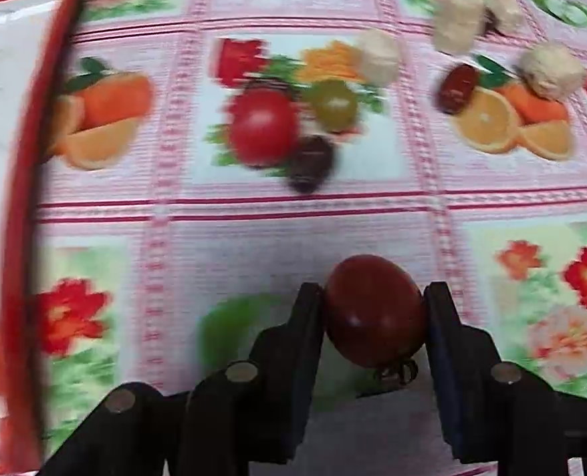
From the camera's viewpoint, the farther of the surface at <522, 284> and the dark red tomato located at <376, 310> is the surface at <522, 284>.
The camera sees the surface at <36, 157> at a depth of 17.4 cm.
distance from the surface at <106, 321> to the dark red tomato located at <376, 310> is roughly 10.8 cm
The image puts the green fruit located at <334, 103> at a depth of 17.5 cm.
The distance from the camera to the red-rimmed white tray located at <37, 156> comes out to 17.7 cm.
A straight line from the surface at <36, 157> to the surface at <508, 282> would be 23.0 cm long.
The distance from the camera to the surface at <508, 282> is 16.1 cm.
Measured from the camera, the closer of the surface at <106, 321> and the surface at <511, 431> is the surface at <511, 431>.
